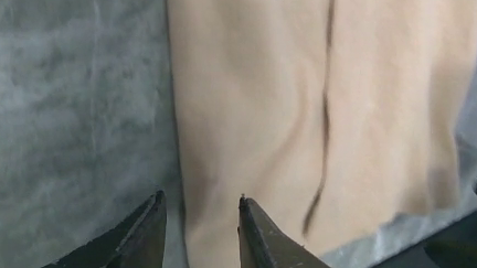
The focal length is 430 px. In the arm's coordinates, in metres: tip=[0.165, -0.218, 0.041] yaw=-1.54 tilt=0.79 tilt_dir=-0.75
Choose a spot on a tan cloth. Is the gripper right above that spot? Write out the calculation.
Tan cloth: at (328, 4)
Where the gripper would land: (158, 175)
Error right in the picture ≈ 0.084 m
Error up in the picture ≈ 0.064 m
Picture right, in the arm's axes = (cos(yaw), sin(yaw)) = (cos(-1.54), sin(-1.54)) = (0.031, -1.000)
Picture up, in the arm's axes = (-sin(yaw), cos(yaw)) = (1.000, 0.031)
Move = error right × picture right + error up × picture up = 0.084 × (0.031, -1.000) + 0.064 × (1.000, 0.031) = (0.067, -0.082) m
Goal = tip + move = (0.165, -0.218) + (0.067, -0.082) = (0.232, -0.300) m
Length of the move = √(0.067² + (-0.082)²) = 0.106 m
Lined up (within 0.02 m)? 0.106 ≥ 0.02, so no
